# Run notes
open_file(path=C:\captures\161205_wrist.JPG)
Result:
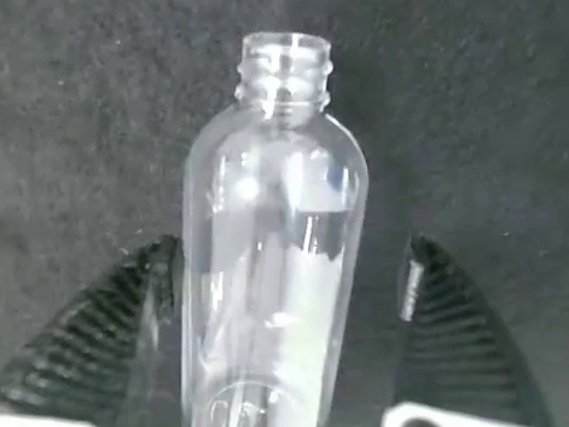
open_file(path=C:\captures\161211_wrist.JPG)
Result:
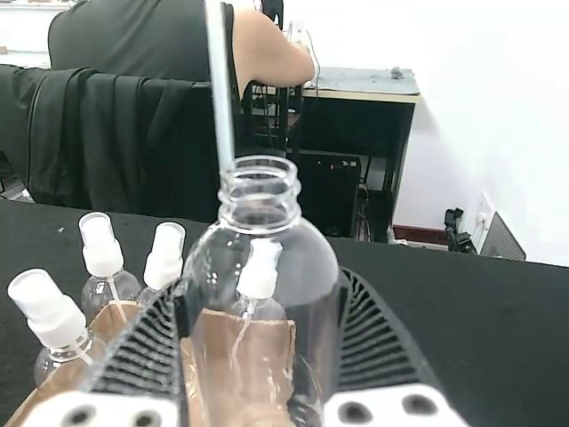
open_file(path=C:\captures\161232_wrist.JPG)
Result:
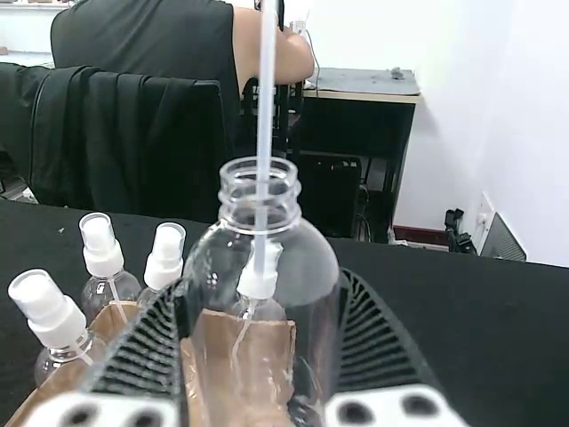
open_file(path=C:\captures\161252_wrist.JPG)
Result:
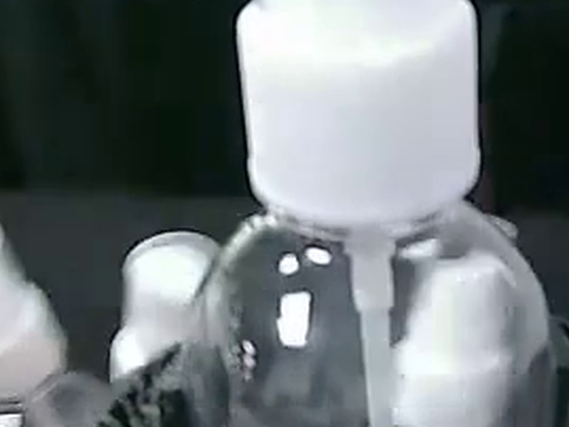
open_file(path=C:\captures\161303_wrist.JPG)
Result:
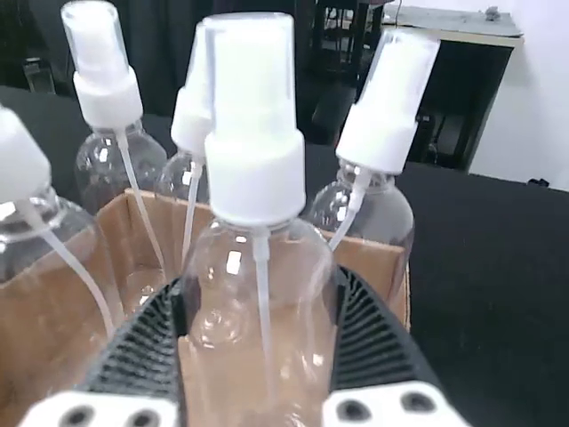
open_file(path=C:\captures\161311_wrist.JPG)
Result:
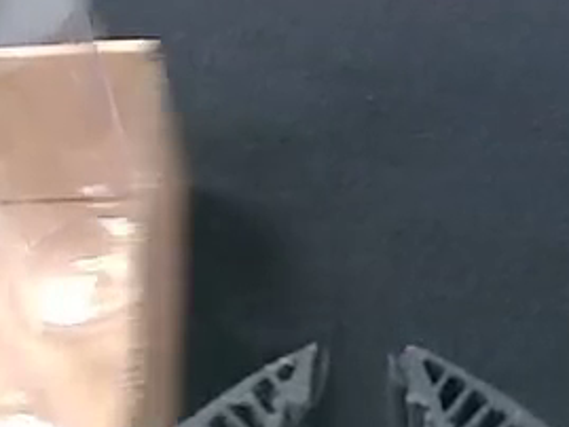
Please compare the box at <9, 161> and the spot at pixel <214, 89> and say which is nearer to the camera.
box at <9, 161>
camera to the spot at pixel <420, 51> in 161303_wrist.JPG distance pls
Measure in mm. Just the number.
125
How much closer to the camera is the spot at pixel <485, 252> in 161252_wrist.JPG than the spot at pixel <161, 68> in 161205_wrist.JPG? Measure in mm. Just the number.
29
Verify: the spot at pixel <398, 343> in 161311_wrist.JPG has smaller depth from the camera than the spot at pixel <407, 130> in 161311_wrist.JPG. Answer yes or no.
yes
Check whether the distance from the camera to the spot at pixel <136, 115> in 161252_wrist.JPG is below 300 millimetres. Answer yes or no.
no
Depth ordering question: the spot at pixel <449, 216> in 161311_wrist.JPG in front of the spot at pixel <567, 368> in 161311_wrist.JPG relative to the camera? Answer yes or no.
no
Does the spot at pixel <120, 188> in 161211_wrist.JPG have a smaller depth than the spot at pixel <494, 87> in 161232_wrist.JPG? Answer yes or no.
yes
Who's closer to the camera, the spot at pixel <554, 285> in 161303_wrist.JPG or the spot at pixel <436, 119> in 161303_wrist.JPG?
spot at pixel <554, 285> in 161303_wrist.JPG
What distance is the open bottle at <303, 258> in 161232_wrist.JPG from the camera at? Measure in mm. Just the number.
108
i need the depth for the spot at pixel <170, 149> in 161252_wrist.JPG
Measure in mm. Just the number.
652
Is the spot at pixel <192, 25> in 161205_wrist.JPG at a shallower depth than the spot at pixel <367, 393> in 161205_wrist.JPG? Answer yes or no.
yes
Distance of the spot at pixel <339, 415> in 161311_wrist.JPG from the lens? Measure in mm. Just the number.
227
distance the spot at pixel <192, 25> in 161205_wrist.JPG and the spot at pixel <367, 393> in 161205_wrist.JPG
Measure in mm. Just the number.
130
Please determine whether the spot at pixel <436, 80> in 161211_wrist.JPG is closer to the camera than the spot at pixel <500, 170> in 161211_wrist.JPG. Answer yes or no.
no
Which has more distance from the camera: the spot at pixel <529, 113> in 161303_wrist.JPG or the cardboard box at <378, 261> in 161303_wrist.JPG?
spot at pixel <529, 113> in 161303_wrist.JPG
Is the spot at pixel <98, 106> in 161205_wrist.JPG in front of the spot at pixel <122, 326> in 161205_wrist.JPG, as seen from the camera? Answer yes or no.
no
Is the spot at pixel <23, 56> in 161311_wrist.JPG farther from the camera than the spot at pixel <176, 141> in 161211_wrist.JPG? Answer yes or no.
no
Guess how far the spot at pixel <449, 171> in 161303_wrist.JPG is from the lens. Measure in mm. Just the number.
371
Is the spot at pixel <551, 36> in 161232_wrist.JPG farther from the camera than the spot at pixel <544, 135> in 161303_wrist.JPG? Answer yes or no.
no
